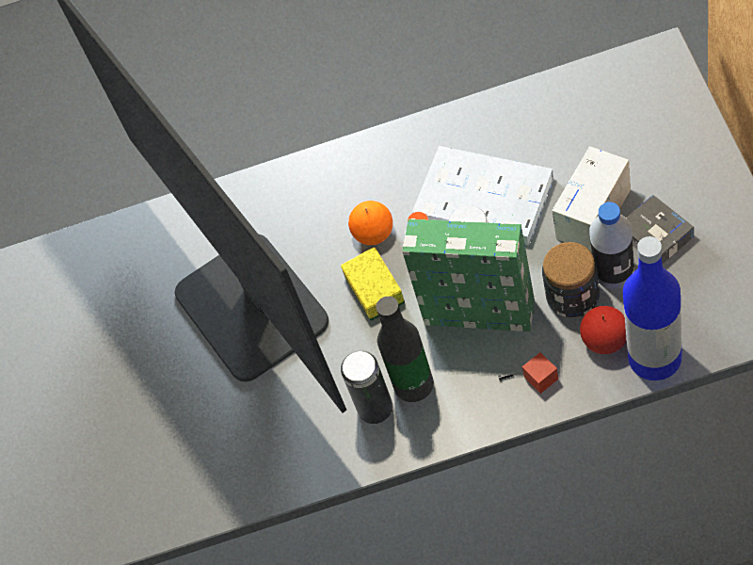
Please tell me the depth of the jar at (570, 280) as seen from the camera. approx. 2.2 meters
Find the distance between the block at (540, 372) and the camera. approx. 2.2 meters
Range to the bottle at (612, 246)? approx. 2.2 meters
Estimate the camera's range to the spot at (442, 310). approx. 2.3 meters
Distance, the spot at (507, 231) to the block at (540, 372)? approx. 0.2 meters
